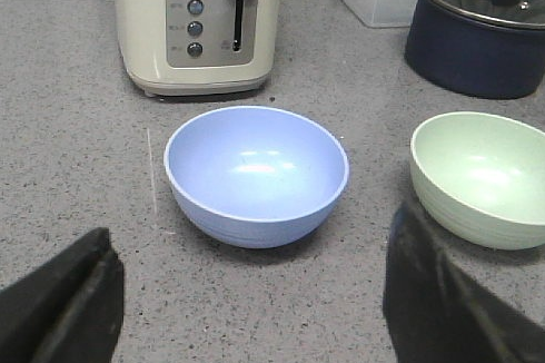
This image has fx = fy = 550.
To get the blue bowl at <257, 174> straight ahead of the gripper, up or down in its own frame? down
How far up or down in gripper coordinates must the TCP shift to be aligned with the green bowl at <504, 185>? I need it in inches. down: 4.7
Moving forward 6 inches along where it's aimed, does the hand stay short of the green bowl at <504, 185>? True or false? True.
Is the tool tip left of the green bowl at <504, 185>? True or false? True.
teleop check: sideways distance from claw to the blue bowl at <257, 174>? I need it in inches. left: 0.1
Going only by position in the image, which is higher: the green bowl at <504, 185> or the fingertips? The green bowl at <504, 185>.
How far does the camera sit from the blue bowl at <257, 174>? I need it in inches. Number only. 17.9
